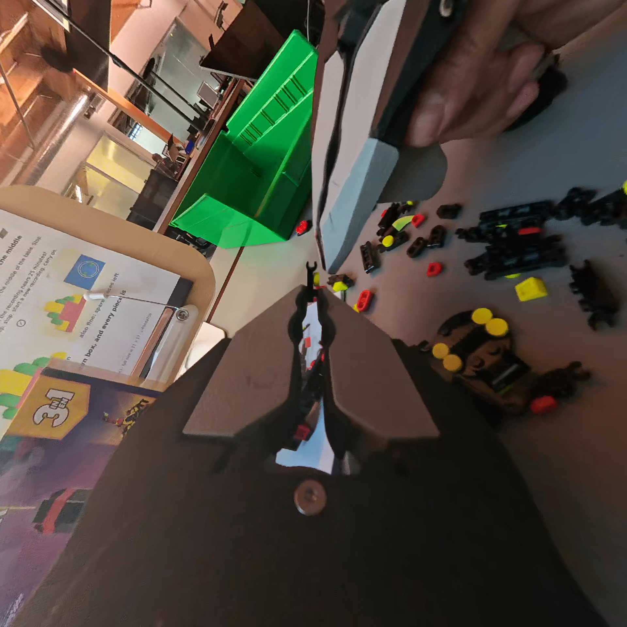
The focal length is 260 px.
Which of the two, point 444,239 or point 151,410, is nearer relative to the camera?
point 151,410

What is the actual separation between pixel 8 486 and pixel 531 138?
13.71 inches

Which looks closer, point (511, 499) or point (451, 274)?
point (511, 499)

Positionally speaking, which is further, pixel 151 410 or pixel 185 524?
pixel 151 410

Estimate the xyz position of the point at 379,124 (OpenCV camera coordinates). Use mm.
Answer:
(24, -68, 94)

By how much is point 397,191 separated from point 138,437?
5.35 inches

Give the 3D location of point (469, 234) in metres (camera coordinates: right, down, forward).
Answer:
(0.085, -0.043, 0.144)

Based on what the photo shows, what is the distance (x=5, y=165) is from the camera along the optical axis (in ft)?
14.468

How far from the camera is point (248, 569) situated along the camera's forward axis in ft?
0.136

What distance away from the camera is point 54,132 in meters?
4.839

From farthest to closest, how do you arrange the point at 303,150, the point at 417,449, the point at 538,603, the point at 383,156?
the point at 303,150, the point at 383,156, the point at 417,449, the point at 538,603

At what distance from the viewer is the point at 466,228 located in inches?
5.99

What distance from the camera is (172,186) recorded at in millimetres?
2352

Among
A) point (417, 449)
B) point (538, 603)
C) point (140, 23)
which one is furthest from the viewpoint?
point (140, 23)

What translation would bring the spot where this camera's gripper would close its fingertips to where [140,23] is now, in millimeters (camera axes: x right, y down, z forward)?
(-3191, -5329, 4693)

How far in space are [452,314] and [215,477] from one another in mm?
129

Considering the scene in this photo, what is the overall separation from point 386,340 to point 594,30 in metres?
0.213

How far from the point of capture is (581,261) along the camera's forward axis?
0.352 ft

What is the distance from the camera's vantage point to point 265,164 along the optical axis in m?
0.525

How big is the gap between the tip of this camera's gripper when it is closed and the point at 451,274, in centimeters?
7.8

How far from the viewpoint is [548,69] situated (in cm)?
14.0

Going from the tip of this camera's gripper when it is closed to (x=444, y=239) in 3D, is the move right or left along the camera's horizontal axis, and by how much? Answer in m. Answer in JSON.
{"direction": "right", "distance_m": 0.079}

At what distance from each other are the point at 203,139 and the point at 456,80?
2232 millimetres

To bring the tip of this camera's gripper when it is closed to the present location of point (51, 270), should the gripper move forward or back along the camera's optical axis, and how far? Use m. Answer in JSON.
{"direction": "forward", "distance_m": 0.099}

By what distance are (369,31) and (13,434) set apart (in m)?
0.262

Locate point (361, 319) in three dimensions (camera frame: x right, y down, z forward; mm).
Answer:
(19, 2, 105)

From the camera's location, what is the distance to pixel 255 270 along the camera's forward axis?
1.185 feet
